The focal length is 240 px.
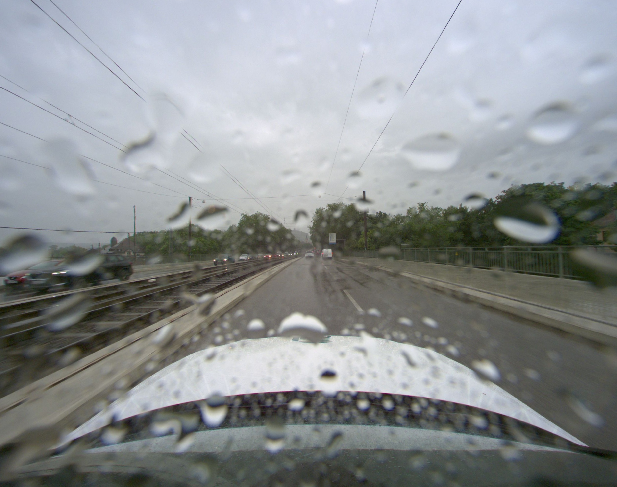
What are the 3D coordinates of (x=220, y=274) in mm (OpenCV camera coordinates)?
(-4754, 1659, 13030)

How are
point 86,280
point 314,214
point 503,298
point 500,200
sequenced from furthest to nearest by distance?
1. point 314,214
2. point 500,200
3. point 86,280
4. point 503,298

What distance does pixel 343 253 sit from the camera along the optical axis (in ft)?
219

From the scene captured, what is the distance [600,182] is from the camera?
4175cm

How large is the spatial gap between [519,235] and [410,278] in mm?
32308

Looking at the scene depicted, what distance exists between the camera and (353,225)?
65.3m

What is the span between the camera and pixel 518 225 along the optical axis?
33.1 metres

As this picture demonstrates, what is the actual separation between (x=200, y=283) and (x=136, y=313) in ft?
15.5

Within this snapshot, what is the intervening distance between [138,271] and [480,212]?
64739 millimetres

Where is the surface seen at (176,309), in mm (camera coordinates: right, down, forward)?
(-3311, 1638, 6002)

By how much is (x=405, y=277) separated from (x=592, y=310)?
6.72 metres

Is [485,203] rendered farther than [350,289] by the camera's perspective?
Yes

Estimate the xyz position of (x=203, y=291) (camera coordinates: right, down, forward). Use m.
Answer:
(-3.85, 1.73, 8.79)

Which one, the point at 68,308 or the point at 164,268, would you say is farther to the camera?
the point at 164,268

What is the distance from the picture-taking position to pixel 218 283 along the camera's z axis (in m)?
10.5

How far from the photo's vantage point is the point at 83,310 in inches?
230

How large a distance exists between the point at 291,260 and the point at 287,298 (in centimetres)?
2246

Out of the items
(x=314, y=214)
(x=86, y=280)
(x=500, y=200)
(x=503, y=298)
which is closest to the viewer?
(x=503, y=298)

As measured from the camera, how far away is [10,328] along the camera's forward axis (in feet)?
14.5

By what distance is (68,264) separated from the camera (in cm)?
1128

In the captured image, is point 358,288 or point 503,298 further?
point 358,288

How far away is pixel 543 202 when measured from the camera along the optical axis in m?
30.9

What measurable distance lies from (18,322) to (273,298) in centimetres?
555
